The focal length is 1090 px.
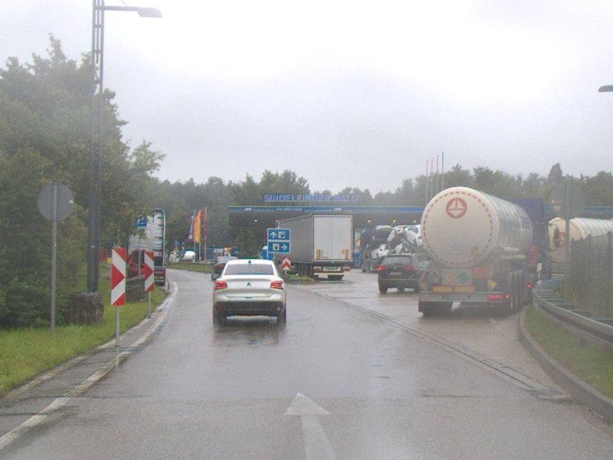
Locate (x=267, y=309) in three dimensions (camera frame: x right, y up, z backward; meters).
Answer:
(-0.88, -1.74, -25.08)

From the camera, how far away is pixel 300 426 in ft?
33.6

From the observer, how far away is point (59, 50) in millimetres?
50866

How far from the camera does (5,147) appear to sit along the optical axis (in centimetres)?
2381

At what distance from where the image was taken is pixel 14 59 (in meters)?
51.2

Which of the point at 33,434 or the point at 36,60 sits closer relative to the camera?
the point at 33,434

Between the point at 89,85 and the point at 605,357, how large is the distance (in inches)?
1536

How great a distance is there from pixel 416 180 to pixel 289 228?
4307 centimetres

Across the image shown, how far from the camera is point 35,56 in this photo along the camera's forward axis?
51651 mm

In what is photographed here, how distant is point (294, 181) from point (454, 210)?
43.3 meters

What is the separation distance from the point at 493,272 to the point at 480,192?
2630 mm

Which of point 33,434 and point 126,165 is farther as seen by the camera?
point 126,165

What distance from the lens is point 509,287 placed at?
28888mm

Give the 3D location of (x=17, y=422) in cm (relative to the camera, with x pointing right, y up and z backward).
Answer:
(-276, -176, -1043)

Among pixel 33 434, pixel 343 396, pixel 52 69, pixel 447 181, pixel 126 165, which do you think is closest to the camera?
pixel 33 434

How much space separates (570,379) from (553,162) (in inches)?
596

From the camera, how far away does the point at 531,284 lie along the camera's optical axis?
93.7ft

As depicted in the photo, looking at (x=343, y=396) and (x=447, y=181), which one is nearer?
(x=343, y=396)

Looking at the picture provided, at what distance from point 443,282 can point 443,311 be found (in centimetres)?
72

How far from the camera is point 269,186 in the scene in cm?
7093

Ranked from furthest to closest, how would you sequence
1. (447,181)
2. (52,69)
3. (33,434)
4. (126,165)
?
(52,69) → (126,165) → (447,181) → (33,434)

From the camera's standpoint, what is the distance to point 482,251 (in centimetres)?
2795

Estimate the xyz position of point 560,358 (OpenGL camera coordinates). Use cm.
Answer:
(368, -176, -1554)
